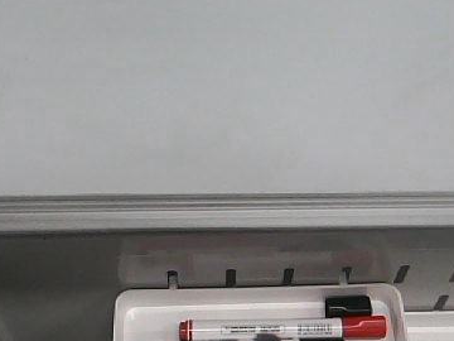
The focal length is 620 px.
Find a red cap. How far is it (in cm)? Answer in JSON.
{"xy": [357, 327], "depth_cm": 42.7}
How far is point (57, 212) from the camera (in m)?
0.295
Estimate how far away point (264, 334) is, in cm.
42.1
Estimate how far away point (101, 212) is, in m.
0.297
